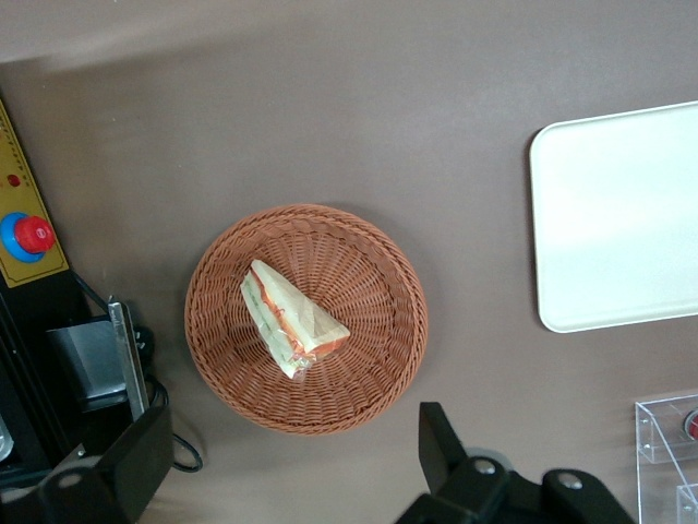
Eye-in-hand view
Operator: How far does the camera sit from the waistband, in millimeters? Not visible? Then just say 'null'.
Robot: null
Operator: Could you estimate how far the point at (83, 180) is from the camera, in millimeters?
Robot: 530 millimeters
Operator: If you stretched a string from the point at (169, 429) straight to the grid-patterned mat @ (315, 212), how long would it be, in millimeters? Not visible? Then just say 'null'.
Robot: null
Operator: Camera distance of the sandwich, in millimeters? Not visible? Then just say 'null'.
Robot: 461 millimeters
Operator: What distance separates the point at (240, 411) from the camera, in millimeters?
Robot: 538 millimeters
